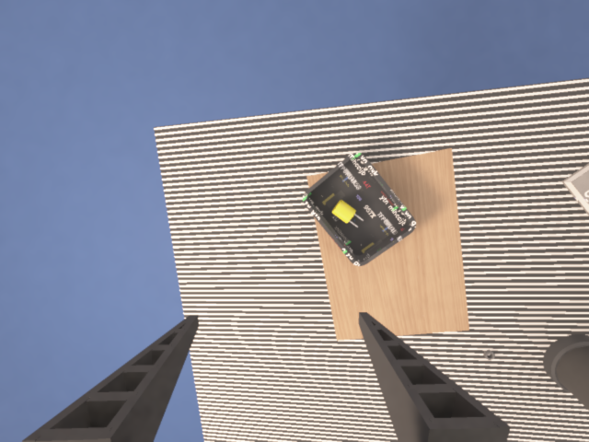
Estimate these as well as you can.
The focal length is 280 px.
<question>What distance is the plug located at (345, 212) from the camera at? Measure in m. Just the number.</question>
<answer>0.404</answer>
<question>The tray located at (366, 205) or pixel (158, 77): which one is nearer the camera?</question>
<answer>tray located at (366, 205)</answer>
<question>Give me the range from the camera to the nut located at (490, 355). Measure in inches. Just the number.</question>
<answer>17.3</answer>
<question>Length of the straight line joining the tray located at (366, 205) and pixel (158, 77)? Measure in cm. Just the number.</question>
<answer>130.7</answer>
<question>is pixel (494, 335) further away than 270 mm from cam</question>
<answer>Yes.</answer>
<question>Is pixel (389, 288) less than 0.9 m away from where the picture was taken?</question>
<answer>Yes.</answer>
